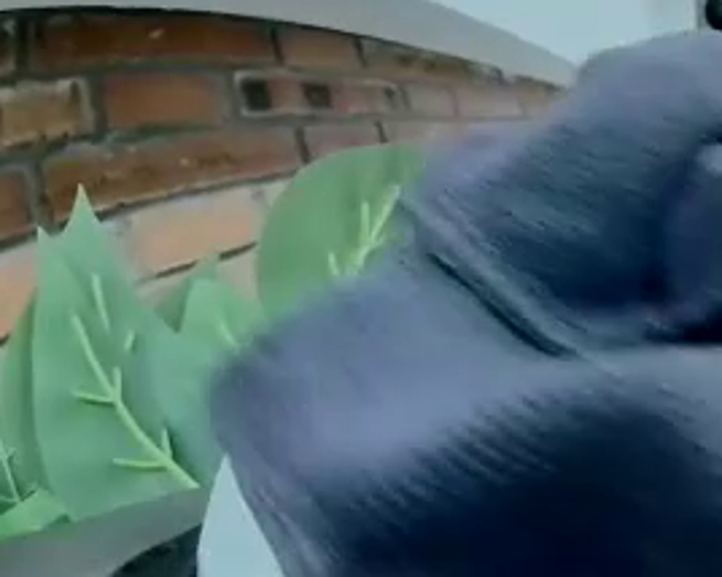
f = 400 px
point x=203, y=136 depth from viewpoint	40 centimetres.
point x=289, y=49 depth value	46 centimetres.
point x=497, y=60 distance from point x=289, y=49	39 centimetres.
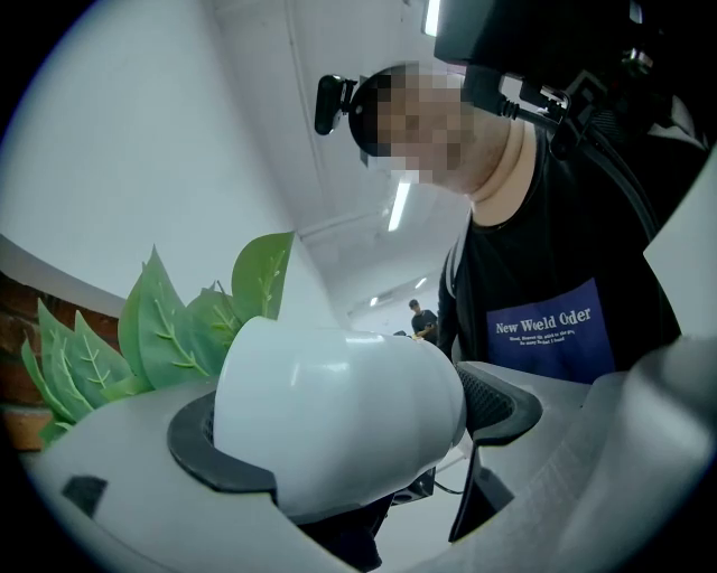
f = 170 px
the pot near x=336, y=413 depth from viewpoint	5 centimetres.
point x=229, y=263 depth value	45 centimetres.
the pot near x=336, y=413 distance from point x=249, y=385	3 centimetres.
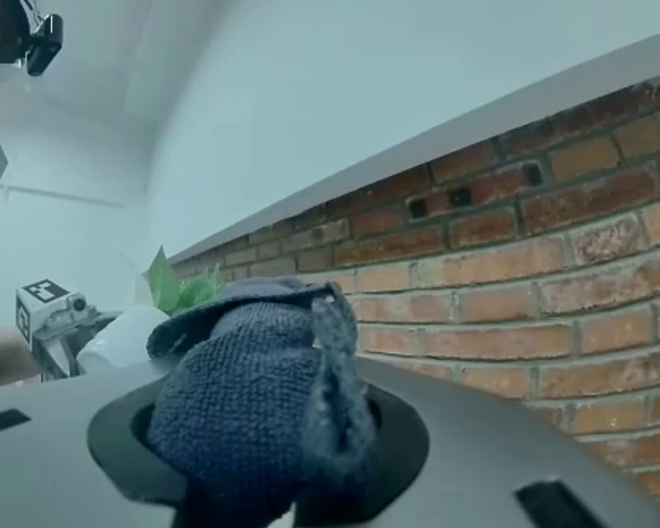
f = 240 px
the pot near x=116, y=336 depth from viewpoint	19 centimetres.
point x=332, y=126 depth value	40 centimetres.
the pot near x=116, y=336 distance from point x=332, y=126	46 centimetres.
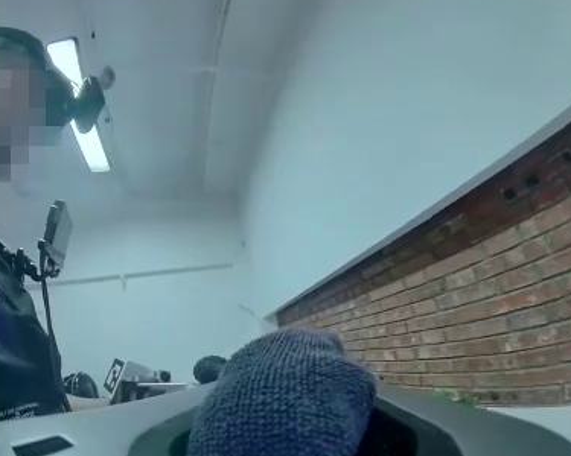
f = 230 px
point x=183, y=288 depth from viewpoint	248 centimetres.
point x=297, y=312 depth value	195 centimetres.
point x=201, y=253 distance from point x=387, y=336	235 centimetres.
